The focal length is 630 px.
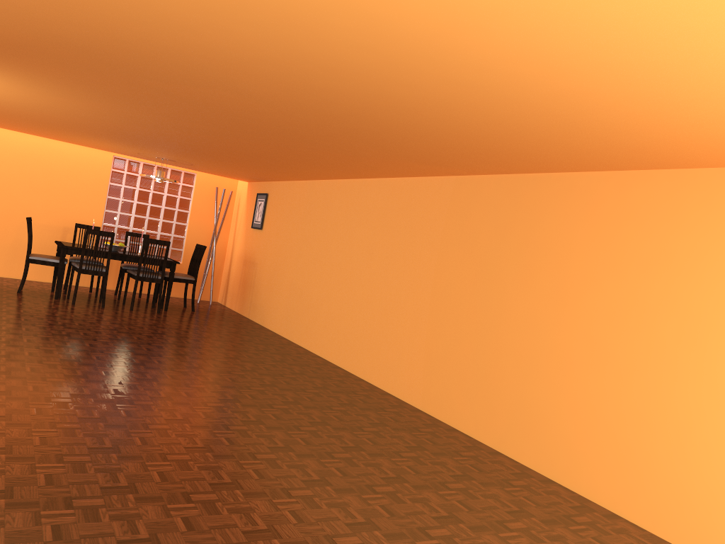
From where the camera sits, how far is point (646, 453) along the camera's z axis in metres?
2.99

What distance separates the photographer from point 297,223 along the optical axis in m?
6.90

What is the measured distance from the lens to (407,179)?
5.11m

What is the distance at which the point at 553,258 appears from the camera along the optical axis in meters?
3.66

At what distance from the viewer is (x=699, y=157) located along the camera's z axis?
2.75 meters

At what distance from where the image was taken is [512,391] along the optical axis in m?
3.79

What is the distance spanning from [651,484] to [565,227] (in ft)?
4.69

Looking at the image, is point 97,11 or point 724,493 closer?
point 97,11

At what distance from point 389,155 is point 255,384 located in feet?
6.04

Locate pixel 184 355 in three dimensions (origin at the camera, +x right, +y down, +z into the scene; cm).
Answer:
(-141, 66, 496)

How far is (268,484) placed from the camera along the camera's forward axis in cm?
269

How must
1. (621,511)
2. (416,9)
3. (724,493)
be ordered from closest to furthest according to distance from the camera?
(416,9), (724,493), (621,511)

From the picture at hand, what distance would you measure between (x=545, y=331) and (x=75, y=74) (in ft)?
9.70

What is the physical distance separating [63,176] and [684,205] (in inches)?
281

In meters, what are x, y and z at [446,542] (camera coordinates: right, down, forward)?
(0.32, 1.05, 2.43)

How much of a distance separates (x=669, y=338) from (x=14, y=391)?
3.33m

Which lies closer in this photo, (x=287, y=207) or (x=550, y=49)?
(x=550, y=49)

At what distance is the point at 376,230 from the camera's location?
542cm

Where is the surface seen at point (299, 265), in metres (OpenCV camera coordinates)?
(-0.68, -0.07, 6.70)

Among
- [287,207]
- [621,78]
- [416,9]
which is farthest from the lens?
[287,207]

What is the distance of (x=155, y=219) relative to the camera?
329 inches

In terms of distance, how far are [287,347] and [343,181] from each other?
5.62 ft

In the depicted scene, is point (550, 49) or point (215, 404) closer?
point (550, 49)
